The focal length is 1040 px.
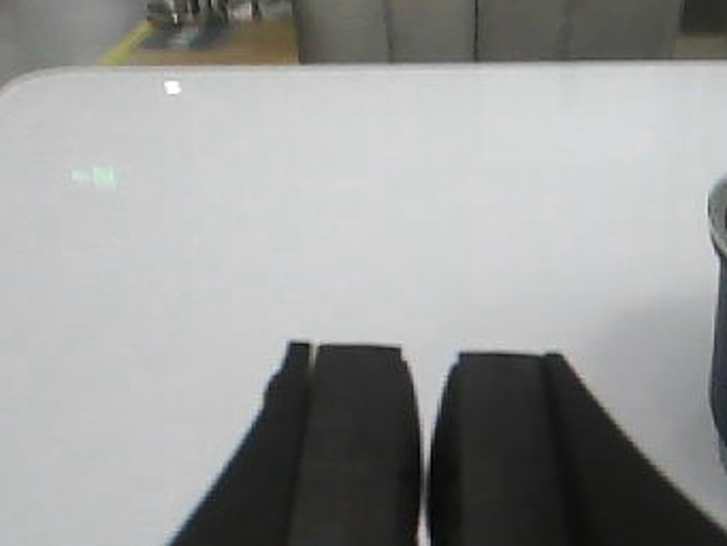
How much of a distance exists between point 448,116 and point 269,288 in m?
0.281

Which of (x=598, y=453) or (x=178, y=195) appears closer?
(x=598, y=453)

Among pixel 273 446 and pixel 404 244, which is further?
pixel 404 244

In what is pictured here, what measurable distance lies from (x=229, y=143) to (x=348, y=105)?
0.111 m

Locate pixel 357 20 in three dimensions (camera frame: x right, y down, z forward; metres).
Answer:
(-0.009, -0.306, 1.251)

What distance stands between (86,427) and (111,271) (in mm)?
139

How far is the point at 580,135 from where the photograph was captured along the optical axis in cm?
73.0

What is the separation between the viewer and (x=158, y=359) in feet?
1.628

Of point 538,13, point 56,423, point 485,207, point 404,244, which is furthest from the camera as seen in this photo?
point 538,13

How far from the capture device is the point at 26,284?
563 mm

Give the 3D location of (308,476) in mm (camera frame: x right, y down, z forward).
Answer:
(-5, 17, 93)

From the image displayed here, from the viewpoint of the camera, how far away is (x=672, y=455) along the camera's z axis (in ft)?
1.359

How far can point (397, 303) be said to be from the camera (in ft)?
1.738

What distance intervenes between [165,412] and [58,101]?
1.457ft

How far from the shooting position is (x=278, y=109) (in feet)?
2.622

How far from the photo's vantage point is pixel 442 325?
509 millimetres

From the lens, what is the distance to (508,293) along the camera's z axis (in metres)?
0.535

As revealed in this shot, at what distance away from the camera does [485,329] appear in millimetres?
505

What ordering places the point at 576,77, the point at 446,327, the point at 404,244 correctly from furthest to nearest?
the point at 576,77
the point at 404,244
the point at 446,327

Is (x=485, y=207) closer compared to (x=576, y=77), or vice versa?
(x=485, y=207)

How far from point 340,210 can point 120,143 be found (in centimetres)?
19.6

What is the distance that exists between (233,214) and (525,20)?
0.776m

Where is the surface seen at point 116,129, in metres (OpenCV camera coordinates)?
(-0.180, -0.105, 0.771)
